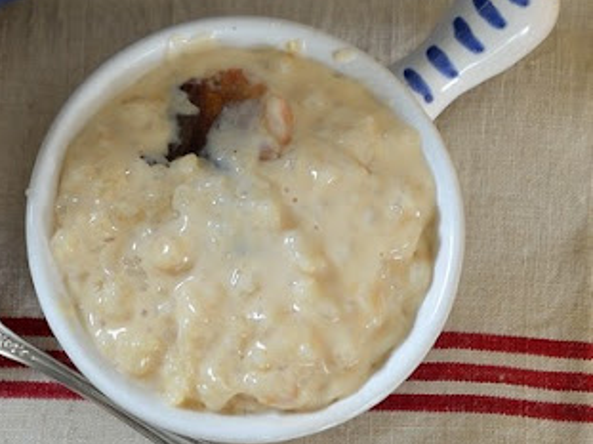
Query: how far away is the white ramekin from the camera in this shot
Round it. Answer in a sentence.
Result: In this image, the depth of the white ramekin is roughly 55cm.
Query: what is distance of pixel (206, 349) to the camera
Round it. Answer in a sentence.
Result: The estimated depth of pixel (206, 349) from the camera is 53cm.
Query: Depth of the rice pudding in dish at (245, 229) from the viewer? Round it. Answer in a sentence.
Result: The rice pudding in dish at (245, 229) appears at a camera distance of 54cm.
Query: How far into the scene is the blue striped handle at (483, 31), counting from the camera? Round it. Answer in a sentence.
Result: Measured from the camera, the blue striped handle at (483, 31) is 55cm away.
